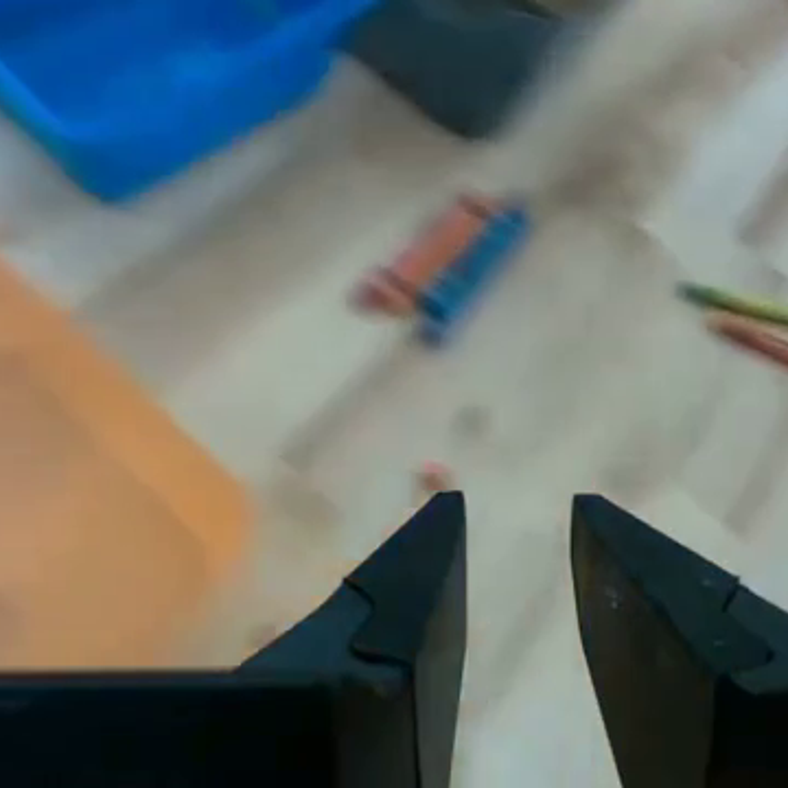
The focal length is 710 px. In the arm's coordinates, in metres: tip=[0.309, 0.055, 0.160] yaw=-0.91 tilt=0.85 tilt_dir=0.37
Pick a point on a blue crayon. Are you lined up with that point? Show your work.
Blue crayon: pixel (447, 298)
Where the gripper would land, going straight down: (344, 648)
Offset right in the picture ~ 0.034 m
Offset up in the picture ~ 0.147 m
Picture right, in the arm's axes = (cos(yaw), sin(yaw)) = (cos(-0.91), sin(-0.91)) = (0.614, -0.790)
Picture up, in the arm's axes = (-sin(yaw), cos(yaw)) = (0.790, 0.614)
Move = offset right * picture right + offset up * picture up = 0.034 * (0.614, -0.790) + 0.147 * (0.790, 0.614) = (0.137, 0.063) m
New position = tip + move = (0.309, 0.055) + (0.137, 0.063) = (0.446, 0.118) m
Distance to move = sqrt(0.137**2 + 0.063**2) = 0.151 m
Lined up (within 0.02 m)? 0.151 >= 0.02, so no
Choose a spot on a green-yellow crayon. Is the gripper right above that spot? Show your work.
Green-yellow crayon: pixel (780, 314)
Where the gripper would land, going straight down: (344, 648)
Offset right in the picture ~ 0.215 m
Offset up in the picture ~ 0.172 m
Picture right, in the arm's axes = (cos(yaw), sin(yaw)) = (cos(-0.91), sin(-0.91)) = (0.614, -0.790)
Picture up, in the arm's axes = (-sin(yaw), cos(yaw)) = (0.790, 0.614)
Move = offset right * picture right + offset up * picture up = 0.215 * (0.614, -0.790) + 0.172 * (0.790, 0.614) = (0.268, -0.064) m
New position = tip + move = (0.309, 0.055) + (0.268, -0.064) = (0.577, -0.009) m
Distance to move = sqrt(0.268**2 + (-0.064)**2) = 0.276 m
Lined up (within 0.02 m)? 0.276 >= 0.02, so no
